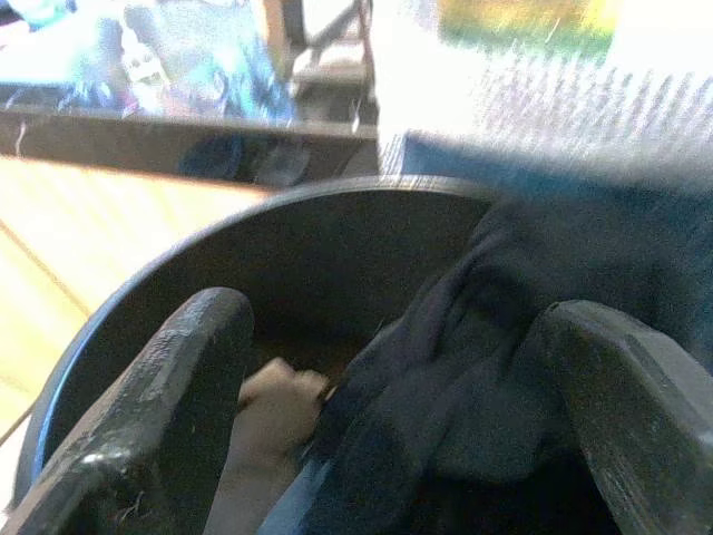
[request] Is it the point at (400, 172) or the dark cloth at (399, 326) that's farther from the camera?
[reply] point at (400, 172)
[request] Estimate the real-world distance between the dark cloth at (399, 326) and the point at (541, 39). Measure in cm. Number only.
[reply] 16.3
[request] Which is nearest the camera out of the point at (467, 35) and the point at (37, 187)?
[reply] point at (467, 35)
[request] Quick one: depth of the point at (541, 39) in cm? Number only.
[reply] 20.8
[request] Is the point at (230, 348) less than 14 cm from the camera? Reply YES or NO.
[reply] YES
[request] what depth is the point at (593, 348) at
Measure in cm. Number only.
[reply] 8.3
[request] Tell me how far into the scene the point at (661, 169) sits, measured from the camera. Measure in cm. Number only.
[reply] 23.2
[request] Compute the norm of the vector from the point at (37, 187) to the point at (661, 169). Measure in cm. Number only.
[reply] 98.7
